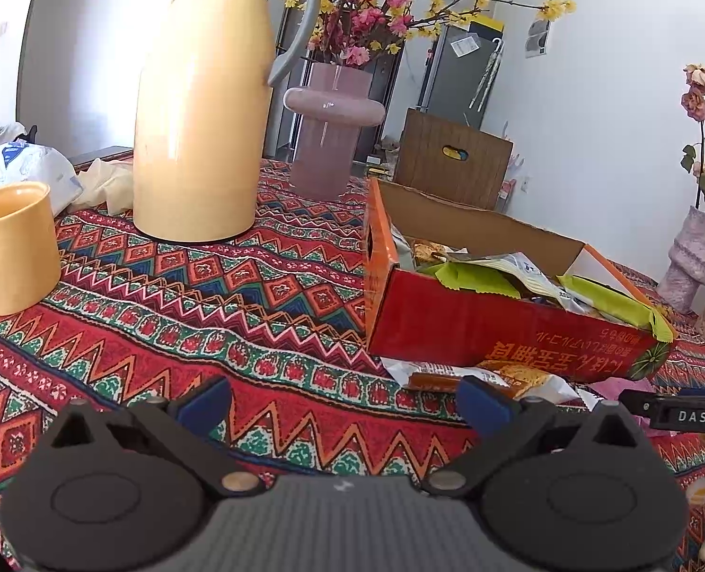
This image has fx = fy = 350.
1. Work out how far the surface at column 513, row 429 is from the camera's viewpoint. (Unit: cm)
7.6 cm
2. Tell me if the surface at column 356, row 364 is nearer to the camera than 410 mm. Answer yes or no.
yes
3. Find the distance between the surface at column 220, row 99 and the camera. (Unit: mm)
255 mm
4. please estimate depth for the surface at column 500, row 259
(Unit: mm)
227 mm
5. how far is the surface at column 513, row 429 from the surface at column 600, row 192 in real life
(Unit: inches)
58.2 in
